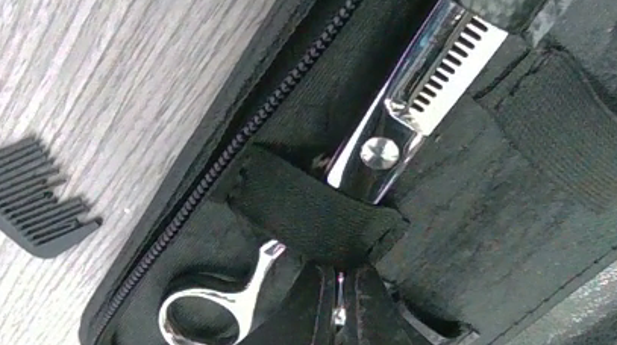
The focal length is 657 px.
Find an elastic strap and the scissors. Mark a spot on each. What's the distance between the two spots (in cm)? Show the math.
Elastic strap: pixel (313, 213), depth ≈ 14.1 cm
Scissors: pixel (391, 115), depth ≈ 12.7 cm
Offset in the image plane ≈ 2.5 cm
Depth offset = 14.1 − 12.7 = 1.4 cm
Straight-line distance = √(offset in the image plane² + depth offset²) = √(2.5² + 1.4²) = 2.9 cm
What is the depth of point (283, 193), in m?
0.140
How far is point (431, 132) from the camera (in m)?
0.128
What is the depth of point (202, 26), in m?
0.144
